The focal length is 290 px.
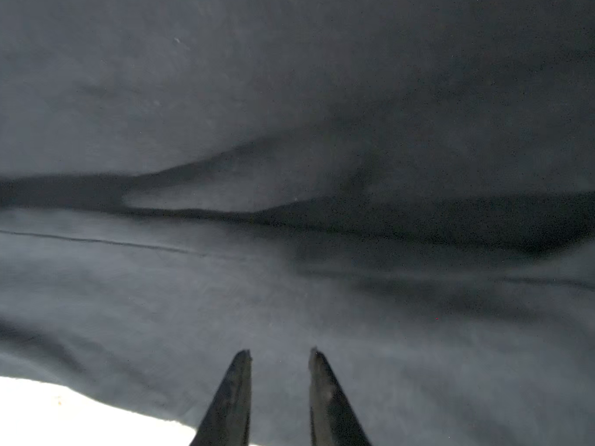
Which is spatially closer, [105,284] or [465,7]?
[465,7]

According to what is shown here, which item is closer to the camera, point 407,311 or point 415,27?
point 415,27

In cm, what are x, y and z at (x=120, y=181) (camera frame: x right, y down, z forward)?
(-8.5, -1.9, 13.6)

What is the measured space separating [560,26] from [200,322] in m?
0.174

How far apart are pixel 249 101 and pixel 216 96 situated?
15 mm

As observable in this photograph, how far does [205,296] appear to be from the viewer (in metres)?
0.142

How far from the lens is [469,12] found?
0.094 metres

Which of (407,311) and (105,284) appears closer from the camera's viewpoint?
(407,311)

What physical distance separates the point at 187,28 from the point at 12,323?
0.191 metres

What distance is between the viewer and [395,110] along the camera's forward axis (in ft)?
0.341

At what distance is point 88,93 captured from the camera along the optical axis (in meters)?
0.129

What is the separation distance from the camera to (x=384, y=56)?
0.336 feet

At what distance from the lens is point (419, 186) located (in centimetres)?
10.7

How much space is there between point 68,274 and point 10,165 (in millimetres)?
65

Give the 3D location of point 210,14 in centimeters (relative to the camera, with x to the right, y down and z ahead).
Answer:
(-3.5, -7.9, 11.1)

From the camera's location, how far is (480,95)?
9.8cm

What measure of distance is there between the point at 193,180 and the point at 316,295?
6.7cm

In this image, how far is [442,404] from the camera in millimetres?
129

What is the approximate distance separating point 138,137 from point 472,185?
13.8 cm

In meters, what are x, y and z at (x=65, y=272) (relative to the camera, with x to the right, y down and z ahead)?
(-0.122, 0.024, 0.149)

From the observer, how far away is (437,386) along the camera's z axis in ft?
0.416
